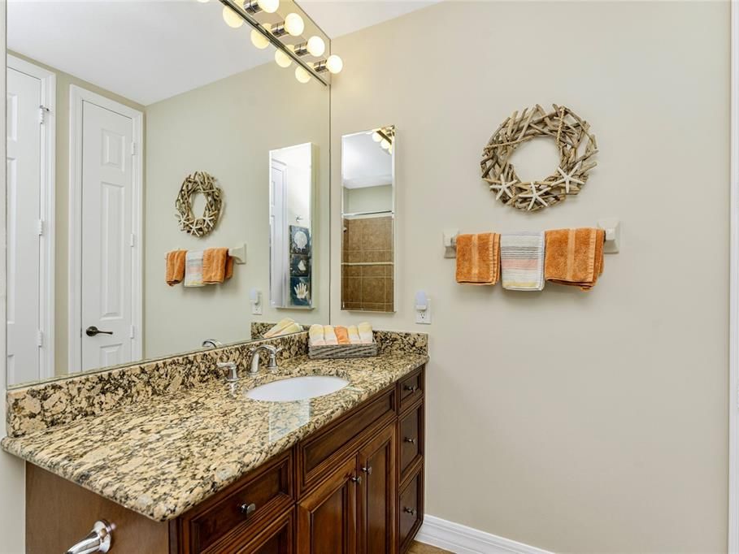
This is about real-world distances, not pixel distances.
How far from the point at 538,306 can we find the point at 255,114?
1.60 meters

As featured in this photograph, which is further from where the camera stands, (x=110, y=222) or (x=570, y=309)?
(x=570, y=309)

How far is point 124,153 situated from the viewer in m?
1.18

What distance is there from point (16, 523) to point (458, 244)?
5.55 feet

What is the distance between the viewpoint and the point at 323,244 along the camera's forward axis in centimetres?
218

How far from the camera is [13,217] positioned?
3.08 feet

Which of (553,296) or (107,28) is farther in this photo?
(553,296)

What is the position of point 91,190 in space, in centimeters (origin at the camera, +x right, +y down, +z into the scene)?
(-81, -25, 110)

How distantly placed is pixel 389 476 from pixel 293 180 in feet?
5.01

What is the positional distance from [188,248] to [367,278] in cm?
94

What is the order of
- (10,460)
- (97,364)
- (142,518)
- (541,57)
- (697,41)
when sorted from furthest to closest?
(541,57)
(697,41)
(97,364)
(10,460)
(142,518)

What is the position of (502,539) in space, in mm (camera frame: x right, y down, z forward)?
(643, 1260, 1705)

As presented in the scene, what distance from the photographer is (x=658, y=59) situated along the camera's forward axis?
4.63 ft

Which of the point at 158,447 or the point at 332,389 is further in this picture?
the point at 332,389

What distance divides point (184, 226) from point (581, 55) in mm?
1815

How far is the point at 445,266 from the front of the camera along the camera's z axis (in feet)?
6.05

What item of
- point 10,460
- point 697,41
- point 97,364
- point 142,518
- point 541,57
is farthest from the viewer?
point 541,57

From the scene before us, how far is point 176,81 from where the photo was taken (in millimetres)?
1360

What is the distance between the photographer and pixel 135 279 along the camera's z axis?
123 centimetres

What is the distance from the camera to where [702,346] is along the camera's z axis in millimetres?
1348

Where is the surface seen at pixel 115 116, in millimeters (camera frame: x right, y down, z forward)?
(-779, -494, 1151)

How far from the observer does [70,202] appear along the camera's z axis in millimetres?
1052

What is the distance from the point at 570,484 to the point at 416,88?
2.07 meters
